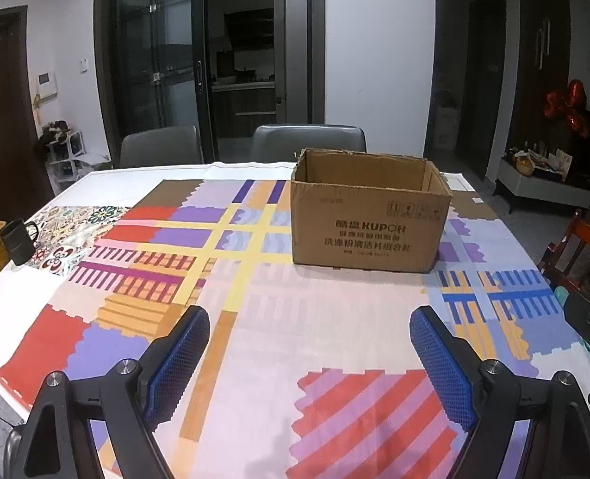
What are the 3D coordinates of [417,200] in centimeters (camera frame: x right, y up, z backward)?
(16.7, 5.3, -36.2)

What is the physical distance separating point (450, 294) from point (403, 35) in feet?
4.583

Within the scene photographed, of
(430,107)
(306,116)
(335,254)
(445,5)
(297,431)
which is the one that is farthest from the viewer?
(445,5)

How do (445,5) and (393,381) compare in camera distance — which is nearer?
(393,381)

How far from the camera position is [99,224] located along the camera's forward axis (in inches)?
24.10

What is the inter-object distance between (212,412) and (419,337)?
0.269m

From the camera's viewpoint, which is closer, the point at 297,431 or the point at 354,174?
the point at 297,431

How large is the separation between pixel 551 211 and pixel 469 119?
1.505 meters

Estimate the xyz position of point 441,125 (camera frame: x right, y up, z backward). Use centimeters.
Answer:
(186.3, 146.0, -309.4)

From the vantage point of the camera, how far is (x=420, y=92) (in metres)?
1.299

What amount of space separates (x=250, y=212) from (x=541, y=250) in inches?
84.92

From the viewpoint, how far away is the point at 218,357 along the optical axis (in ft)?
1.085

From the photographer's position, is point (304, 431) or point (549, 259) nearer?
point (304, 431)

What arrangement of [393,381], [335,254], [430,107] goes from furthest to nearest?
[430,107] > [335,254] > [393,381]

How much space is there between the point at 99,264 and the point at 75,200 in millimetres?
481

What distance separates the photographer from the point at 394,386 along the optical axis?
0.287m

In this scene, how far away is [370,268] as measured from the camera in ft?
1.479

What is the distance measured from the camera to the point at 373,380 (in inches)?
11.71

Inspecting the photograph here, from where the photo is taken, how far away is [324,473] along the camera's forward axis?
0.687 feet

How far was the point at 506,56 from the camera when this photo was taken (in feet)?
5.519

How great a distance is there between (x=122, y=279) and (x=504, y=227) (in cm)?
82.0

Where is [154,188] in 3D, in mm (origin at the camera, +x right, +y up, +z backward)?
(-421, 149, -768)

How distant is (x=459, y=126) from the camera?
3.017m
